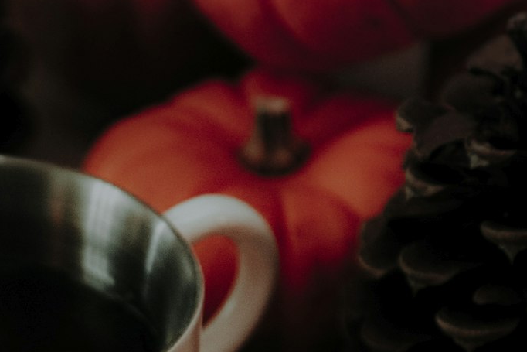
1. Looking at the picture, what's the actual width of the small orange pumpkin at 277,176? Reply in plain English.
In reality, the small orange pumpkin at 277,176 is 2.9 inches wide.
2. Tell me how far it is between the small orange pumpkin at 277,176 and the cup handle at 248,270. Reply in plain English.
The cup handle at 248,270 lies at a distance from the small orange pumpkin at 277,176 of about 2.3 inches.
3. The cup handle at 248,270 width? Reply in plain English.
Measured across, the cup handle at 248,270 comes to 0.8 inches.
4. Say the depth of the small orange pumpkin at 277,176. Reply in plain English.
The z-distance from the camera to the small orange pumpkin at 277,176 is 17.8 inches.
